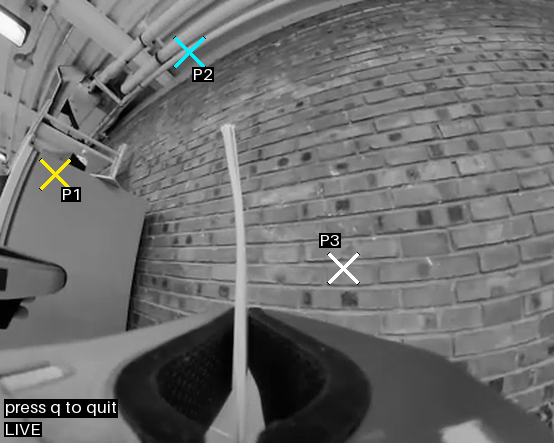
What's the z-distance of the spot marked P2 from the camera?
96 cm
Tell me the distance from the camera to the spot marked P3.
50 cm
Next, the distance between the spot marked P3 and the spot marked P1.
92 cm
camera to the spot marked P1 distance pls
43 cm
